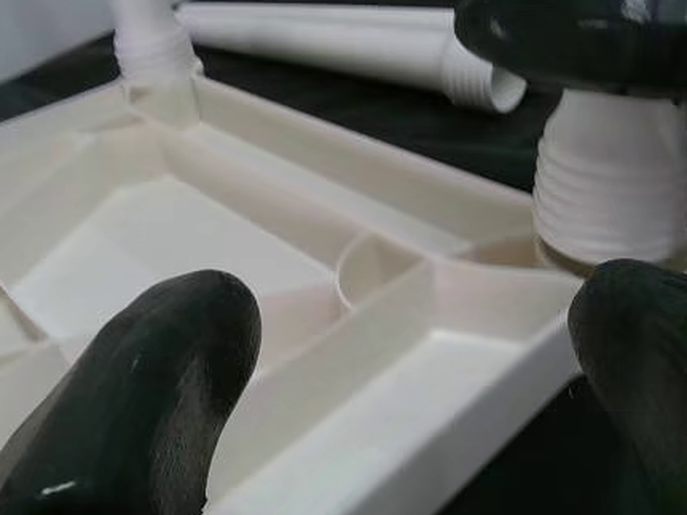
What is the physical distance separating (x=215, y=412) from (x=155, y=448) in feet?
0.074

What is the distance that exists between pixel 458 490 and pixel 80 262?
19.9 centimetres

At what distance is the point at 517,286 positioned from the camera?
199mm

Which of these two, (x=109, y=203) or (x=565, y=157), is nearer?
(x=565, y=157)

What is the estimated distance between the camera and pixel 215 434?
0.285ft

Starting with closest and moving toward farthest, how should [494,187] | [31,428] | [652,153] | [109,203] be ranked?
[31,428] → [652,153] → [494,187] → [109,203]

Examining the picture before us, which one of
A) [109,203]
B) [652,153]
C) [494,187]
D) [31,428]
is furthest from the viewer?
[109,203]

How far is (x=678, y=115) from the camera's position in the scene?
16.8cm

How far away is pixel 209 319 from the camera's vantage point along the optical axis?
0.085 m

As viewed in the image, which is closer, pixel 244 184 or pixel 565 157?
pixel 565 157

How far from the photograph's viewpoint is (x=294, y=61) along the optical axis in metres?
0.473

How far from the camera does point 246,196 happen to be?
0.305 meters

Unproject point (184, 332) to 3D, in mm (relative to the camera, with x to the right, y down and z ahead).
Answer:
(-19, 9, 78)

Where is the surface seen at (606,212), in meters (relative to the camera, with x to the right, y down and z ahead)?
(0.077, -0.013, 0.188)

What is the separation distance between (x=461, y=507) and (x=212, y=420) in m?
0.115

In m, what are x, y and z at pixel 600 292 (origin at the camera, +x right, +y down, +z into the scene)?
(0.037, 0.005, 0.093)

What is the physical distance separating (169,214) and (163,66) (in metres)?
0.099

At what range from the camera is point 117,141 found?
0.348m

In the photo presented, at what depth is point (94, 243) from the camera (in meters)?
0.307

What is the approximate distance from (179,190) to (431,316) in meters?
0.179

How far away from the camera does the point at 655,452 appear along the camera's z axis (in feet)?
0.255

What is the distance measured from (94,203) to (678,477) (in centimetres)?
31.3

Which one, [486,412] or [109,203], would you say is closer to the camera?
[486,412]
